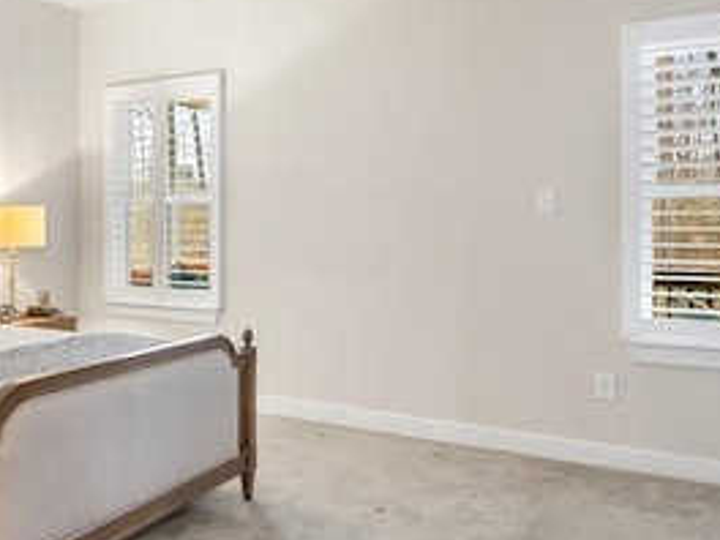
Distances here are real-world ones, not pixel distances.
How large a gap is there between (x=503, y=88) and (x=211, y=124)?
1868 millimetres

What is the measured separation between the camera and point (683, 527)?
3.57 meters

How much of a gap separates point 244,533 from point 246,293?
7.23 ft

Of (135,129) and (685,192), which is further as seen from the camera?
(135,129)

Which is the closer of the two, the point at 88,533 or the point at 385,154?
the point at 88,533

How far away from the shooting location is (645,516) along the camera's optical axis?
3670 millimetres

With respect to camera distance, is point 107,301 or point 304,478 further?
point 107,301

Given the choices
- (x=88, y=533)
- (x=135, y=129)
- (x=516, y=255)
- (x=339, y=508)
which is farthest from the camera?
(x=135, y=129)

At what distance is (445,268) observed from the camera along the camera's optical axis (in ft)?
15.3

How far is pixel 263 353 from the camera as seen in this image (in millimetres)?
5240

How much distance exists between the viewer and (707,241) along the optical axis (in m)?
4.14

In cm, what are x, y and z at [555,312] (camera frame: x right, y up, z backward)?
(95, -21, -444)

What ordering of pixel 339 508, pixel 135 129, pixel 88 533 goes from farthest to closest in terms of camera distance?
pixel 135 129
pixel 339 508
pixel 88 533

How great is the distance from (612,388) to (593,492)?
593mm

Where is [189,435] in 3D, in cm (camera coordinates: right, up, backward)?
(-68, -65, -320)

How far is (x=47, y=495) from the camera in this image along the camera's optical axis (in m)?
2.43

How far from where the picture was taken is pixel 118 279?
222 inches

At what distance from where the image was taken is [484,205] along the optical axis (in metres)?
4.56

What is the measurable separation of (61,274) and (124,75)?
148cm

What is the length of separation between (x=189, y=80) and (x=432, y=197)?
1.83 meters

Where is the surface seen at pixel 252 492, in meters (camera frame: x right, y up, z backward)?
(-0.49, -0.98, -3.64)

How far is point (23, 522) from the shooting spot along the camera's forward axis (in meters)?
2.34

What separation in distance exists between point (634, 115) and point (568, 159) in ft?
1.17
